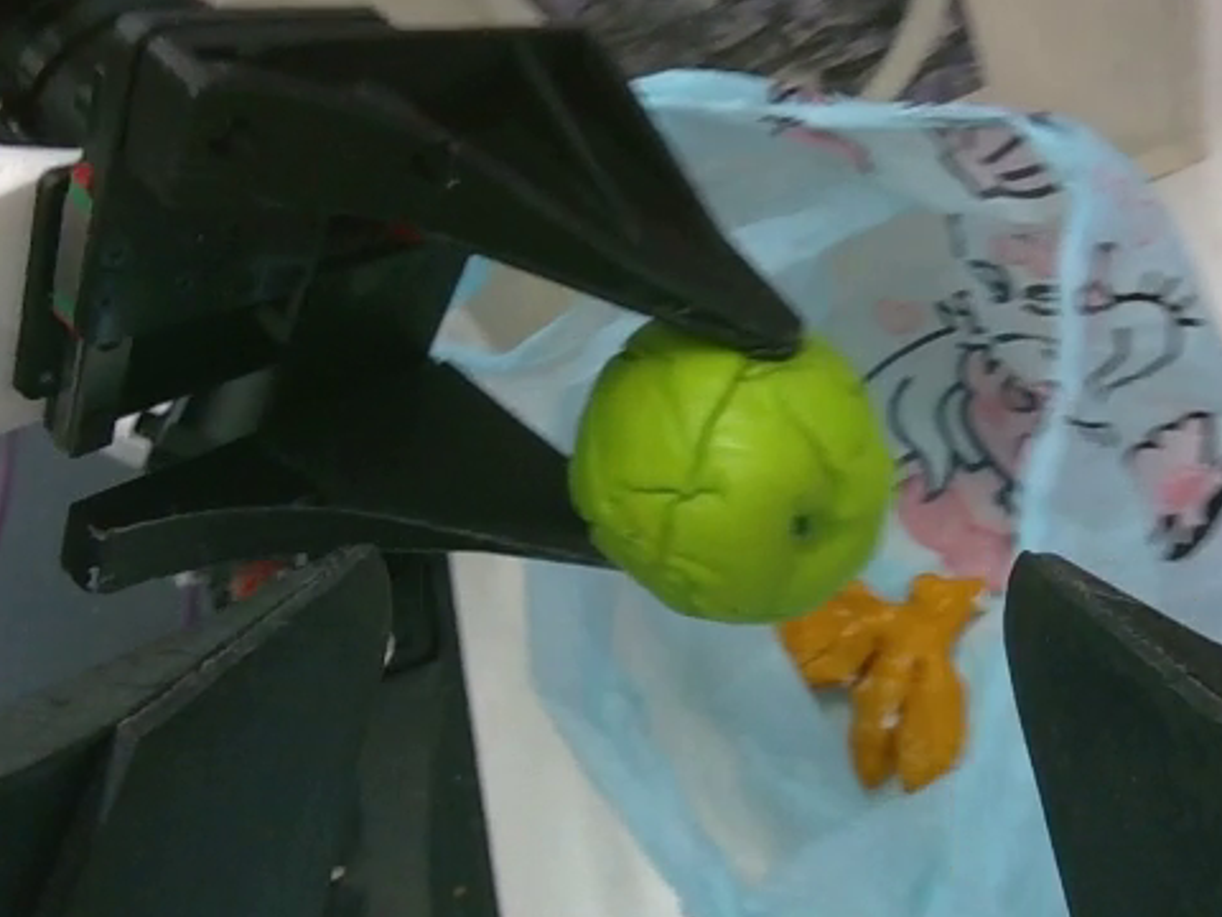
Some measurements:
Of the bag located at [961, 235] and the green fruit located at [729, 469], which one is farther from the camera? bag
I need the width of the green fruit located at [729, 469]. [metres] 0.065
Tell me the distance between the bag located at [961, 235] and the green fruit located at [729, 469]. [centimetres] 20.2
